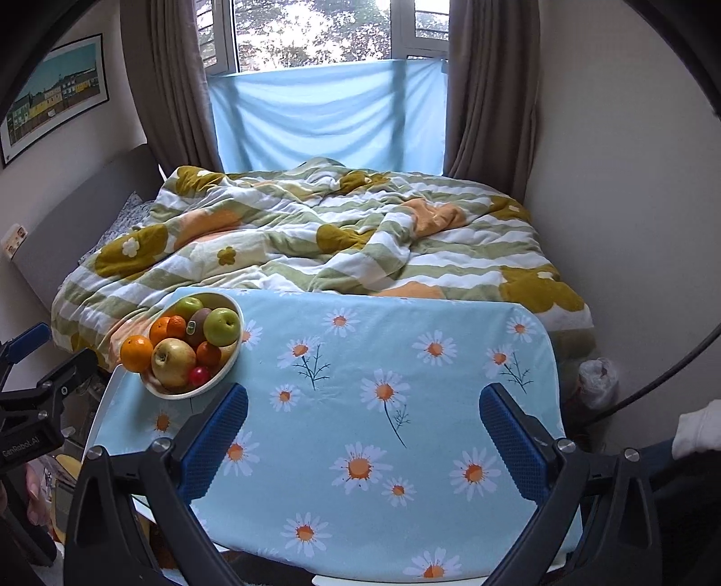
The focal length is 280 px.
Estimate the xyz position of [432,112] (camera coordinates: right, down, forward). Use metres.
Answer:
(0.380, -1.038, 1.170)

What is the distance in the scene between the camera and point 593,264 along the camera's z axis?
2.244 feet

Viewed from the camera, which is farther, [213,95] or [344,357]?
[213,95]

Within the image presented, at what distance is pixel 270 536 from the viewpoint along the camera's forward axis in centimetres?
21.6

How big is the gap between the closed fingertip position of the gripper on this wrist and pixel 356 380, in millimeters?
232

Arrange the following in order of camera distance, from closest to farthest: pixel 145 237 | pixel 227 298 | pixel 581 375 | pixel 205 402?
pixel 205 402 → pixel 227 298 → pixel 581 375 → pixel 145 237

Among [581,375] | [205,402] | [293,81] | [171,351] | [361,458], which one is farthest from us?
[293,81]

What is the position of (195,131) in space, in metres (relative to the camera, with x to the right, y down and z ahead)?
(-0.909, -0.967, 1.086)

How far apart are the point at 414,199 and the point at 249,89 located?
1150 millimetres

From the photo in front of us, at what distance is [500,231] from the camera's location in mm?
861

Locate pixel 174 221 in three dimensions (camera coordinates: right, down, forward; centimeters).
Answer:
(-68.2, -31.6, 80.7)

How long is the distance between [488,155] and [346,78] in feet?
2.731

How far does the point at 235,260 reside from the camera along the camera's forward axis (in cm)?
79.6

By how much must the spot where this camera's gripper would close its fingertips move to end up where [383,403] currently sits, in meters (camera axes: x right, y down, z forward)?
(0.027, 0.082, 0.202)

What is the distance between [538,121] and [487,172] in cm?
42.3

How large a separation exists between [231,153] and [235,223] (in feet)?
2.735

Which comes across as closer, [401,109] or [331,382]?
[331,382]

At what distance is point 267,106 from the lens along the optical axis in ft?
3.849

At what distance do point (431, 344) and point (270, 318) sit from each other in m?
0.250

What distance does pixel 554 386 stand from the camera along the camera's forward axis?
0.292 metres

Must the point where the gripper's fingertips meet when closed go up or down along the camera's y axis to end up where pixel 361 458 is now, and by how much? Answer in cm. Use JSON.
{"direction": "down", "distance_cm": 13.6}

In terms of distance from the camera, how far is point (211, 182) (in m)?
0.931

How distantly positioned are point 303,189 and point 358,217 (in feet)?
0.958

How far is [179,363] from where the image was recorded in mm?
310

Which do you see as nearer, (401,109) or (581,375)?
(581,375)

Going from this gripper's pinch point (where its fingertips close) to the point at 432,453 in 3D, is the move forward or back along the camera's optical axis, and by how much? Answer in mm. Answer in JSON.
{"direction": "forward", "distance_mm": 155}

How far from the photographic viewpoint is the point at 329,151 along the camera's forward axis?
4.508 feet
